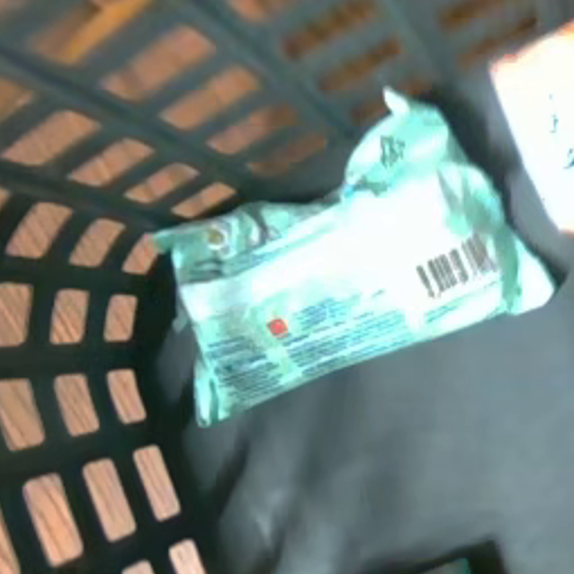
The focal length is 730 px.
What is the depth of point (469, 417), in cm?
23.7
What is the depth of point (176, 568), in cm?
24.5
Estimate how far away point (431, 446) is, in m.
0.242
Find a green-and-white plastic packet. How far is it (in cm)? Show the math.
Location: (327, 282)
Edge pixels: (181, 299), (494, 187)
Size in the image = √((494 − 181)² + (299 − 187)²) = 332 px
Actual size ≈ 10.5 cm
Distance = focal length × actual size / size in the image = 730 × 10.5 / 332 = 23.1 cm
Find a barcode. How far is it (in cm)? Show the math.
Location: (462, 264)
Edge pixels: (423, 284), (487, 252)
Size in the image = √((487 − 423)² + (284 − 252)²) = 72 px
Actual size ≈ 2.2 cm
Distance = focal length × actual size / size in the image = 730 × 2.2 / 72 = 22.3 cm
